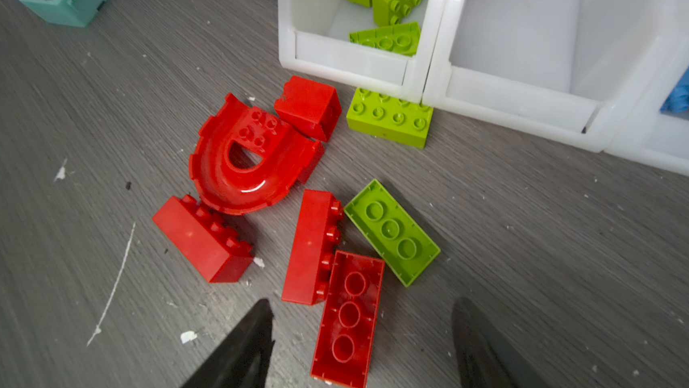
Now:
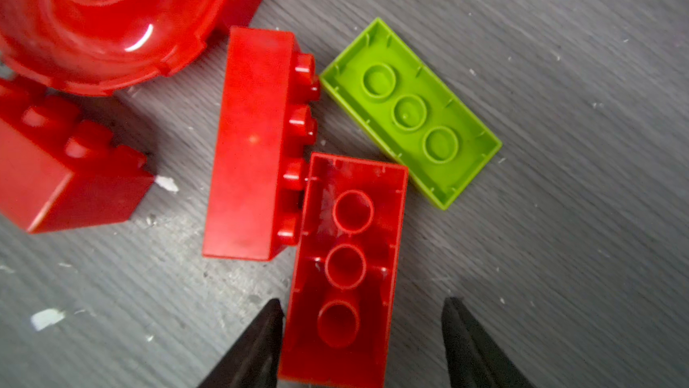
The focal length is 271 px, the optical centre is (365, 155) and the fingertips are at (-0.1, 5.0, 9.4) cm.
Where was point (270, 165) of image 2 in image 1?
[316, 256]
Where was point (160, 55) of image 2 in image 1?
[266, 194]
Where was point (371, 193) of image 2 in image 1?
[365, 274]
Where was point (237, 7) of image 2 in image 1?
[306, 170]
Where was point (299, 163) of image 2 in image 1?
[329, 255]
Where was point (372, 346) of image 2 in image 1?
[360, 364]
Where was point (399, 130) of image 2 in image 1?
[384, 239]
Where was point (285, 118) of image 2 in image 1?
[324, 232]
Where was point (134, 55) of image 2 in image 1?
[254, 194]
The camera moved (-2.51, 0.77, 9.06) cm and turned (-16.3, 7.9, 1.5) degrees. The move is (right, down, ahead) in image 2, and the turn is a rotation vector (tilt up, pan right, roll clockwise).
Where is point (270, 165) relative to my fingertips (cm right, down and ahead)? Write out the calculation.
In image 1: (316, 256)
Lens distortion: small, but non-square pixels can throw off triangulation
Depth ≈ 7.8 cm
Right of the camera = (x − centre x) × depth / focal length = (270 − 365) × 7.8 / 271 = -2.7 cm
Down from the camera = (y − centre y) × depth / focal length = (165 − 155) × 7.8 / 271 = 0.3 cm
From the fingertips = (right, down, depth) − fingertips = (-2.7, 0.3, 7.8) − (-0.1, 5.0, 9.4) = (-2.6, -4.7, -1.6) cm
Between the fingers? no
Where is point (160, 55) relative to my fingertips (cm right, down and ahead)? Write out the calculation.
In image 1: (266, 194)
Lens distortion: small, but non-square pixels can throw off triangulation
Depth ≈ 9.9 cm
Right of the camera ≈ -7.5 cm
Down from the camera ≈ -3.5 cm
From the fingertips = (right, down, depth) − fingertips = (-7.5, -3.5, 9.9) − (-0.1, 5.0, 9.4) = (-7.4, -8.5, 0.5) cm
Between the fingers? no
